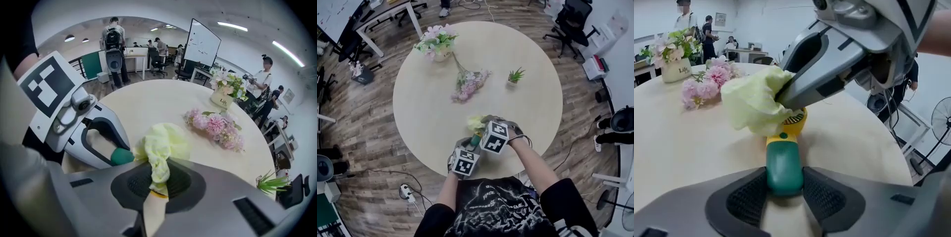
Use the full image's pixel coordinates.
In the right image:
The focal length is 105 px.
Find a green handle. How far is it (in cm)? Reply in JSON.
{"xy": [784, 168], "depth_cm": 9.6}
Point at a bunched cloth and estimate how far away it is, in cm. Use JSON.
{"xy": [754, 102], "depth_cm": 9.0}
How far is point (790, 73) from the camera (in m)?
0.10
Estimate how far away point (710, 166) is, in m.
0.10
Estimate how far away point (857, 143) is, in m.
0.18
